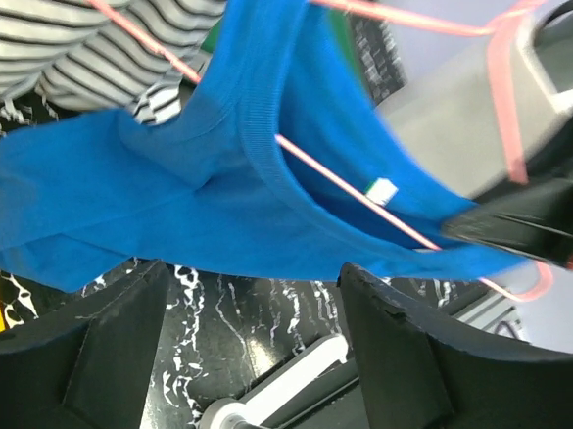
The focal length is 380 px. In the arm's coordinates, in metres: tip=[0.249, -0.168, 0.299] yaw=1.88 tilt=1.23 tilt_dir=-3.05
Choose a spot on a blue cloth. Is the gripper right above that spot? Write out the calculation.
Blue cloth: pixel (95, 190)
Where the gripper would land: (110, 310)
Offset right in the image ≈ -0.034 m
Offset up in the image ≈ 0.112 m
Image right, in the arm's axes = (cos(yaw), sin(yaw)) = (cos(1.88), sin(1.88)) = (-0.304, 0.953)
Image up, in the arm's axes = (-sin(yaw), cos(yaw)) = (-0.953, -0.304)
Move = offset right * image right + offset up * image up = -0.034 * (-0.304, 0.953) + 0.112 * (-0.953, -0.304) = (-0.096, -0.066) m
Goal = tip + move = (0.249, -0.168) + (-0.096, -0.066) = (0.153, -0.234) m
Distance to move = sqrt((-0.096)^2 + (-0.066)^2) = 0.116 m
Lined up (within 0.02 m)? 0.116 >= 0.02, so no
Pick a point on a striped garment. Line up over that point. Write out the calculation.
Striped garment: pixel (21, 36)
Where the gripper would land: (110, 310)
Offset right in the image ≈ -0.107 m
Offset up in the image ≈ 0.164 m
Image right, in the arm's axes = (cos(yaw), sin(yaw)) = (cos(1.88), sin(1.88)) = (-0.304, 0.953)
Image up, in the arm's axes = (-sin(yaw), cos(yaw)) = (-0.953, -0.304)
Move = offset right * image right + offset up * image up = -0.107 * (-0.304, 0.953) + 0.164 * (-0.953, -0.304) = (-0.124, -0.152) m
Goal = tip + move = (0.249, -0.168) + (-0.124, -0.152) = (0.125, -0.320) m
Distance to move = sqrt((-0.124)^2 + (-0.152)^2) = 0.196 m
Already lined up (within 0.02 m)? 0.196 >= 0.02, so no
